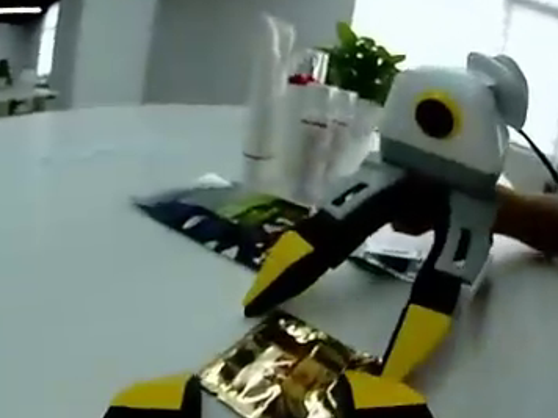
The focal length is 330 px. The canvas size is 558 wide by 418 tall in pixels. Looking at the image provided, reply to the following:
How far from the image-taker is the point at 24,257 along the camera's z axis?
16.3cm

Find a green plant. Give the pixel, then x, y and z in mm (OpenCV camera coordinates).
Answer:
(362, 61), at (266, -462, 952)

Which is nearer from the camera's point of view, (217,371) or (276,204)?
(217,371)

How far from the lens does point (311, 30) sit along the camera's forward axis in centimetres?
241.7

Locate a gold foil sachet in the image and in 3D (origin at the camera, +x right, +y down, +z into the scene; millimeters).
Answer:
(284, 381), at (3, 71, 126)

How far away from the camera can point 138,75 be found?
8.536 feet

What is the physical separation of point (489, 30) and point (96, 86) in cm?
304.3

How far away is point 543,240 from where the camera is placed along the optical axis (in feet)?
0.905

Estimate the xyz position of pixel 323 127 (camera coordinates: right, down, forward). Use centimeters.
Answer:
(4.4, -8.0, 31.8)

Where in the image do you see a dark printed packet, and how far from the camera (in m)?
(229,218), 0.266 m

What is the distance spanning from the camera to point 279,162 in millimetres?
374

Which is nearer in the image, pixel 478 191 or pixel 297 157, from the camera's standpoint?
pixel 478 191

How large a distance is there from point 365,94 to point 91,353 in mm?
1018

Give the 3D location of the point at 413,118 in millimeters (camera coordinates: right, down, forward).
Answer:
(74, -50, 169)

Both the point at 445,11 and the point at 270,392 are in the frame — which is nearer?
the point at 270,392

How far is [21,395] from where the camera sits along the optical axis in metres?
0.083

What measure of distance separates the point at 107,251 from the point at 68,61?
109.69 inches

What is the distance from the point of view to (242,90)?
2.867m

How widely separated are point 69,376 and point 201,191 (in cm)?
23.3

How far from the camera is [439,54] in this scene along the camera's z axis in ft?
6.623
